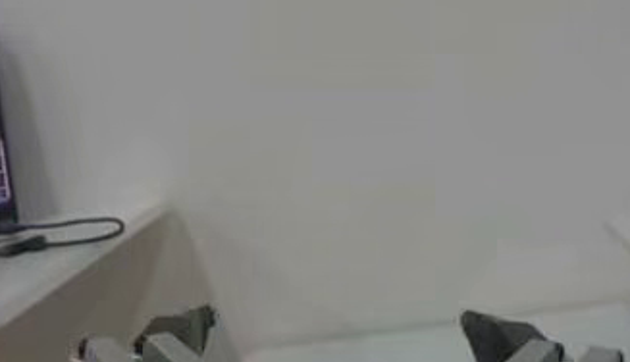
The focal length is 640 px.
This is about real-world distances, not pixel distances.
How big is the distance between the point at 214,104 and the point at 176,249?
185mm

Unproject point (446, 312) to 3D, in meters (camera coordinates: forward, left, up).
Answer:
(0.741, -0.152, -0.153)

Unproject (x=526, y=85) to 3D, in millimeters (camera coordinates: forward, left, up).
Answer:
(685, -230, 104)

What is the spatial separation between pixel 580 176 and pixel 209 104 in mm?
426

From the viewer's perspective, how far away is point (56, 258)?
568mm

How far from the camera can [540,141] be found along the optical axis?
0.693 metres

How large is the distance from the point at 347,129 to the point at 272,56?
119 mm

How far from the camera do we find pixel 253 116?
0.736m

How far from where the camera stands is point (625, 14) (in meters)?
0.657

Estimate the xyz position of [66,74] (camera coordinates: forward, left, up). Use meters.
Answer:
(0.761, 0.300, 0.129)

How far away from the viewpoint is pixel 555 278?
716 millimetres

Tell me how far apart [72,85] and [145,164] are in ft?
0.428

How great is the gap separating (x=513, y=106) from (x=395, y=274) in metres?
0.232

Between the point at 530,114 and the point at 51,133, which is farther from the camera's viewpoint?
the point at 51,133

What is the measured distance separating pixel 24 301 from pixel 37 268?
68mm

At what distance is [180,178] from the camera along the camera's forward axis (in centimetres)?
76.2

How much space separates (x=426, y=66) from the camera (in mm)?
697

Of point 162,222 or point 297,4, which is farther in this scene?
point 162,222

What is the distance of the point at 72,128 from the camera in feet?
2.532

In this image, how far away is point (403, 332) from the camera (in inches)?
29.22

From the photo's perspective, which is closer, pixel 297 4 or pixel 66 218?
pixel 297 4
